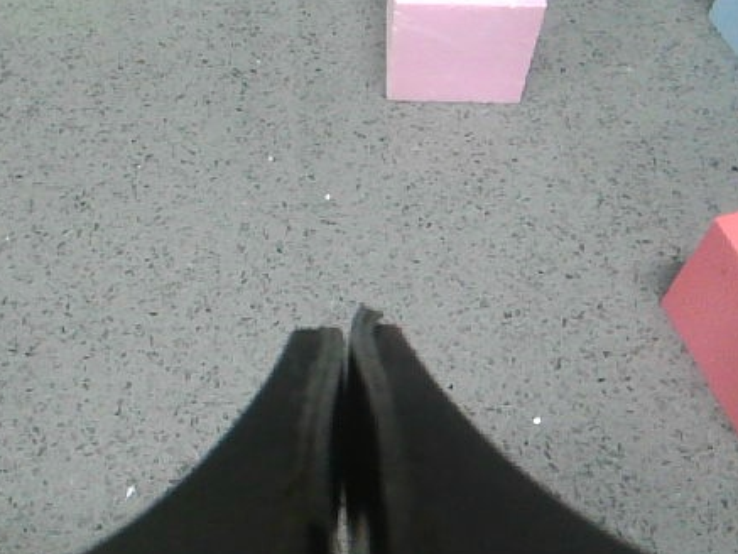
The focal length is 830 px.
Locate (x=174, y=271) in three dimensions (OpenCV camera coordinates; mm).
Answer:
(-77, -2, 329)

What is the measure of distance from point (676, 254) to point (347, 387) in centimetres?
26.0

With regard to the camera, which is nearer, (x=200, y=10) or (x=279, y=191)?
(x=279, y=191)

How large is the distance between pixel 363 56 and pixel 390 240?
107mm

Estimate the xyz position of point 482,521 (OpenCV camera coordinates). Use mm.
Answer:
(9, 20, 72)

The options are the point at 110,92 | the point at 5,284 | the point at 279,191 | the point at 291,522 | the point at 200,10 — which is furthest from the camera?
the point at 200,10

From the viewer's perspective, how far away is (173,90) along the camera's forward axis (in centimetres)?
37.9

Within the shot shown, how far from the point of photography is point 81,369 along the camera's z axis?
0.31 m

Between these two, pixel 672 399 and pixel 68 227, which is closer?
pixel 672 399

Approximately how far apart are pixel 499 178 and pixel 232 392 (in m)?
0.15

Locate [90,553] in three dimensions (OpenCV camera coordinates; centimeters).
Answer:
(-2.1, 2.1, 6.5)

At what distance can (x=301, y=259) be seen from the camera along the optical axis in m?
0.34

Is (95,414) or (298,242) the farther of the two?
(298,242)

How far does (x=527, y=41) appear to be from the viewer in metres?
0.35

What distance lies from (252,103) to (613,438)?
0.684ft

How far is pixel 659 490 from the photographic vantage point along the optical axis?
0.964ft

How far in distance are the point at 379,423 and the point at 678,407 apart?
24.5 cm

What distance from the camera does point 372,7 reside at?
16.22 inches

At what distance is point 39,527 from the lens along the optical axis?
0.28 metres

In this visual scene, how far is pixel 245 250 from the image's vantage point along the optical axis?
336 mm

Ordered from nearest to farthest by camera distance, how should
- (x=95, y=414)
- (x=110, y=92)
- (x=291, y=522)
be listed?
(x=291, y=522) → (x=95, y=414) → (x=110, y=92)

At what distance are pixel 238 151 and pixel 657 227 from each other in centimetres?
18.1

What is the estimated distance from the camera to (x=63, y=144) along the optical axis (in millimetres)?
360
